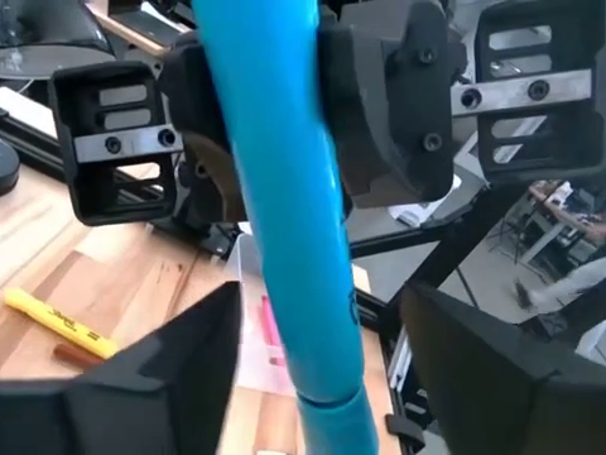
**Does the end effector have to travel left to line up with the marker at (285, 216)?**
yep

